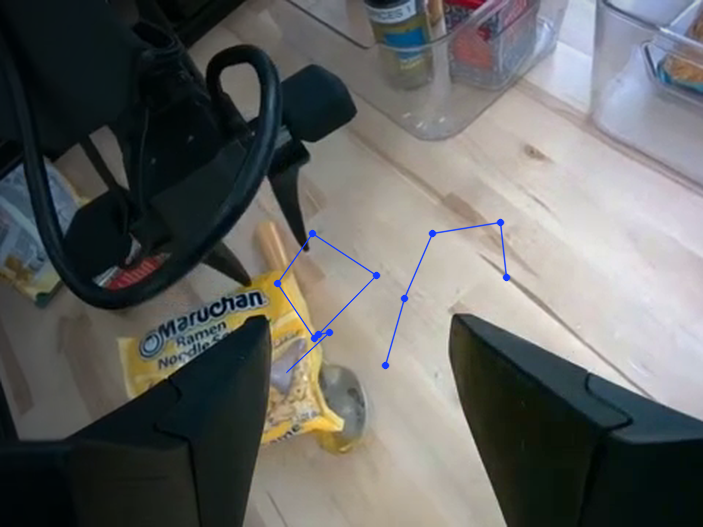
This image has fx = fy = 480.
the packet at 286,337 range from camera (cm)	31.3
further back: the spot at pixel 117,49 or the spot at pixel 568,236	spot at pixel 568,236
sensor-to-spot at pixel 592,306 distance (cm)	30.0
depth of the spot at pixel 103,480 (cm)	4.0
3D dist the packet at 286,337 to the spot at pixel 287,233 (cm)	10.0
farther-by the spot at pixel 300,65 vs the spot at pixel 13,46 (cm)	30.1
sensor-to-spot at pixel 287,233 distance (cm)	38.1
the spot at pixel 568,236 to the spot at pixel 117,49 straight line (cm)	28.1
